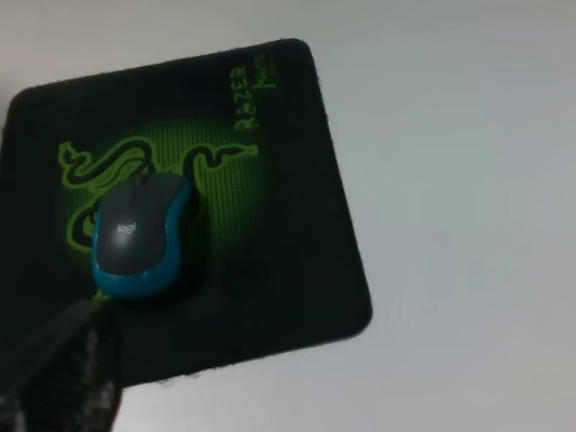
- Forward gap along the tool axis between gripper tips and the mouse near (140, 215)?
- Ignoring sideways offset, the mouse near (140, 215) is ahead of the fingertips along the gripper's axis by 26 cm.
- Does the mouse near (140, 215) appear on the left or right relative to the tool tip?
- From the hand's current position, the mouse near (140, 215) is to the left.
